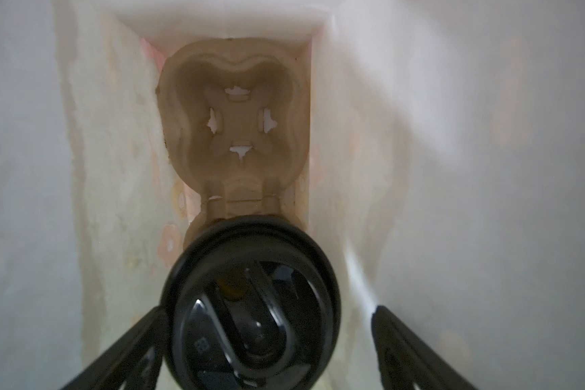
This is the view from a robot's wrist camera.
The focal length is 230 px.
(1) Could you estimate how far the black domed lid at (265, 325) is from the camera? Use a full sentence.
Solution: The black domed lid at (265, 325) sits 8.2 cm from the camera.
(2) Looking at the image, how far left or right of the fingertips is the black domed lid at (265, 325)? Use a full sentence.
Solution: Relative to the jaws, the side-to-side position of the black domed lid at (265, 325) is 0.1 cm left.
